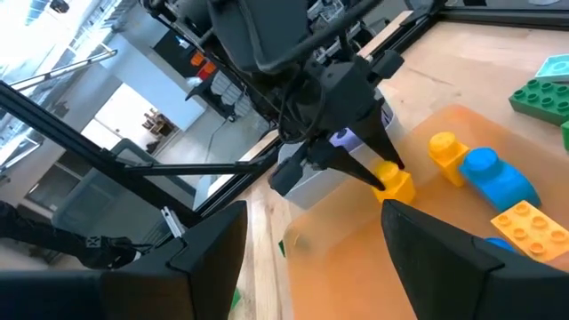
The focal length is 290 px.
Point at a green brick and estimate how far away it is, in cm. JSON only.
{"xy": [540, 100], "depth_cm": 28.9}
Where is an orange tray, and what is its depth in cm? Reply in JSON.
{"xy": [347, 287], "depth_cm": 33.3}
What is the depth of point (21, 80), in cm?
358.9
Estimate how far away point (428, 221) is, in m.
0.08
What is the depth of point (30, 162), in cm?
406.6
